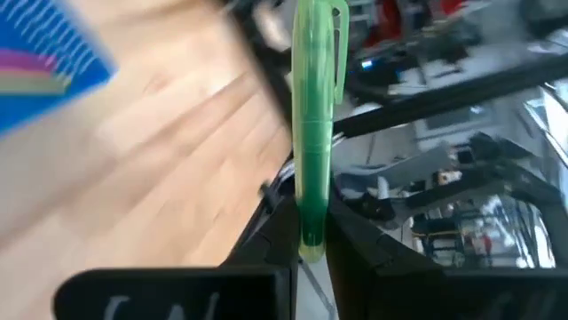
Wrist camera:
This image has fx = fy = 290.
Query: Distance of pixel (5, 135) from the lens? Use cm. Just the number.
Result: 24.2
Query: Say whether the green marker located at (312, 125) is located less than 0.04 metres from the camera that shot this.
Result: No
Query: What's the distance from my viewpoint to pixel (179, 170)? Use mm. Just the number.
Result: 384
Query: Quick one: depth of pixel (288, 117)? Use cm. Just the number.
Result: 65.3
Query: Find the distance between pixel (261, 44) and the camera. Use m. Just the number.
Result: 0.581
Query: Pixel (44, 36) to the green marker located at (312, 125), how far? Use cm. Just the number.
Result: 30.4
